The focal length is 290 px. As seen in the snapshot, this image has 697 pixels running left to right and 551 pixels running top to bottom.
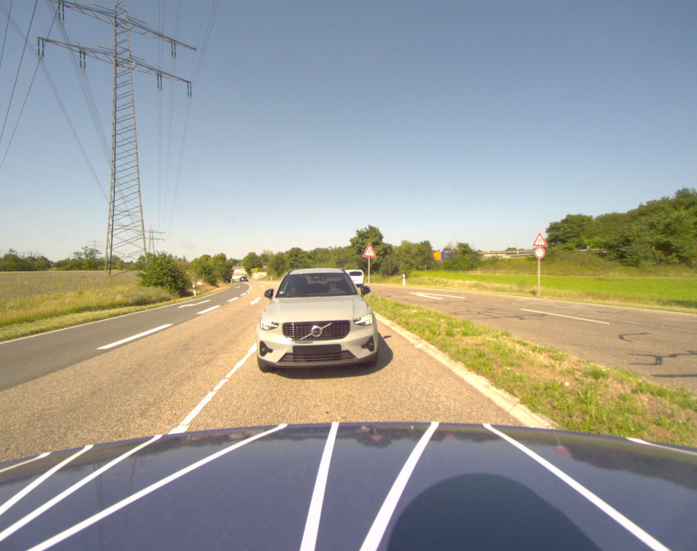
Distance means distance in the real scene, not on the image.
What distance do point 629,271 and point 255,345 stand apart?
5352 cm

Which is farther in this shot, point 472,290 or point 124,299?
point 472,290

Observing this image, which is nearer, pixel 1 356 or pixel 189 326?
pixel 1 356

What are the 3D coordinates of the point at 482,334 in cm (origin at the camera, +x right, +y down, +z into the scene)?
(301, 132, 680)

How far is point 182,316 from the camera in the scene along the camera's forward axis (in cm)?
1259

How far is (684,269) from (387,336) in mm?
51220

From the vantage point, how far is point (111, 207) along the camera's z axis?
50124 millimetres

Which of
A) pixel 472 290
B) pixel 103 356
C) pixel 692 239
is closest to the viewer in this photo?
pixel 103 356

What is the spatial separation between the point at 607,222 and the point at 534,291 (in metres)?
77.6

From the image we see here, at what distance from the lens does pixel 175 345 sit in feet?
23.4

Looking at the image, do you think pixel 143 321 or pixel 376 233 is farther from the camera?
pixel 376 233

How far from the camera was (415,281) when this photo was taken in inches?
1300

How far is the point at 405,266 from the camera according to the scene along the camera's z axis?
121ft

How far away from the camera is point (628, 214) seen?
74854mm

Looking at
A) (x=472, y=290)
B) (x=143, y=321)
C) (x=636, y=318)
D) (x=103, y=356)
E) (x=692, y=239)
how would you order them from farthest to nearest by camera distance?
(x=692, y=239) > (x=472, y=290) > (x=143, y=321) > (x=636, y=318) > (x=103, y=356)

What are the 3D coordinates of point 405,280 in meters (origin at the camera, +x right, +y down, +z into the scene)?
(6.89, 0.55, 36.20)

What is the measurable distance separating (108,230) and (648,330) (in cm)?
6555

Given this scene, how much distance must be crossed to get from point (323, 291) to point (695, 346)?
753 cm

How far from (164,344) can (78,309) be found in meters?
9.54

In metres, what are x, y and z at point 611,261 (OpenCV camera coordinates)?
(39.12, -2.07, 45.88)

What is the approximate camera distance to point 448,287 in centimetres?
2672

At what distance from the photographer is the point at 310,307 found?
486 centimetres

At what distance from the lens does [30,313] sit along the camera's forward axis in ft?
36.1
